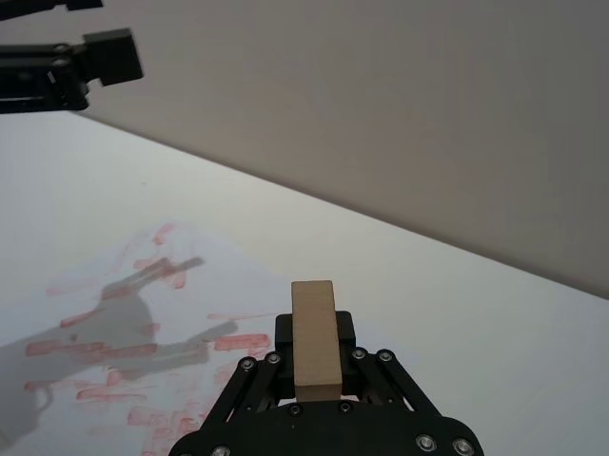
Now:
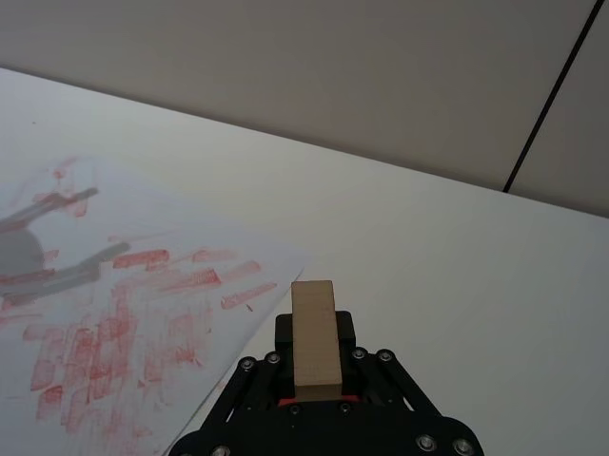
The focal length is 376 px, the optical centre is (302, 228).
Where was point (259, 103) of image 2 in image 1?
[355, 184]
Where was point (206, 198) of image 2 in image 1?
[303, 279]
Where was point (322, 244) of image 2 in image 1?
[427, 345]
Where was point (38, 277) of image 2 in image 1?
[141, 352]
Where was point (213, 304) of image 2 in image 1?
hidden
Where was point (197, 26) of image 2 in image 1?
[305, 110]
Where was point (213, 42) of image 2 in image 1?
[319, 125]
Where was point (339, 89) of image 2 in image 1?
[444, 181]
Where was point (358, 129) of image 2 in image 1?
[458, 220]
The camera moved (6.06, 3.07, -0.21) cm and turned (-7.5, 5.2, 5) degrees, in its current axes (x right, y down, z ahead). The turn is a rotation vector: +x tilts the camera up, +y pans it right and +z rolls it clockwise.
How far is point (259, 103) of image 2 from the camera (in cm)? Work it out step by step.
Same point in image 1: (355, 184)
Lens distortion: small
Corrected for the turn = (355, 184) rotated by (7.5, -5.2, -5) degrees = (315, 131)
Shift in x = 315 - 259 = 56 px
Pixels from centre = 315 - 302 = 13 px
Depth = (focal length * move right - pixels from centre * move ahead) / shift = (376 * 6.06 - 13 * (-0.21)) / 56 = (2278.56 - (-2.73)) / 56 = 2281.29 / 56 = 40.7 cm
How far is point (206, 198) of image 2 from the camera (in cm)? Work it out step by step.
Same point in image 1: (303, 279)
Lens distortion: small
Corrected for the turn = (303, 279) rotated by (7.5, -5.2, -5) degrees = (271, 231)
Shift in x = 271 - 206 = 65 px
Pixels from centre = 271 - 302 = -31 px
Depth = (focal length * move right - pixels from centre * move ahead) / shift = (376 * 6.06 - (-31) * (-0.21)) / 65 = (2278.56 - 6.51) / 65 = 2272.05 / 65 = 35.0 cm
